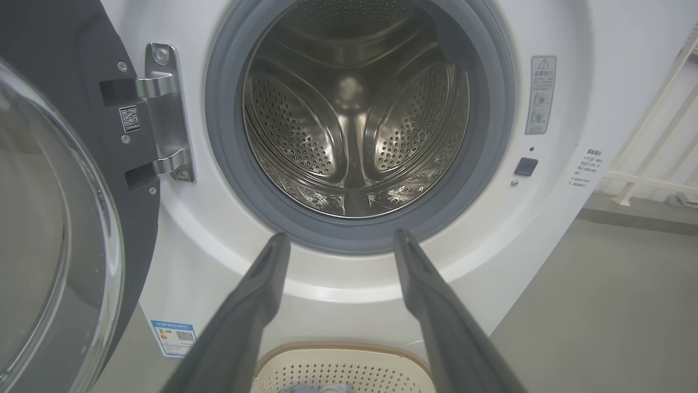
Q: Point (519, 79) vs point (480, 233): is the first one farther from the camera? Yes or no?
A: No.
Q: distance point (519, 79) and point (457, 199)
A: Approx. 5.4 inches.
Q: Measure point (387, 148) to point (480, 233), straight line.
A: Approx. 16.0 inches.
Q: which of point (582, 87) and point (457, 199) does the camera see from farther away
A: Point (457, 199).
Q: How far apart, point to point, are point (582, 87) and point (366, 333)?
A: Approx. 16.4 inches.
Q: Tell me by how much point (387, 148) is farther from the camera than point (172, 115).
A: Approx. 16.6 inches.
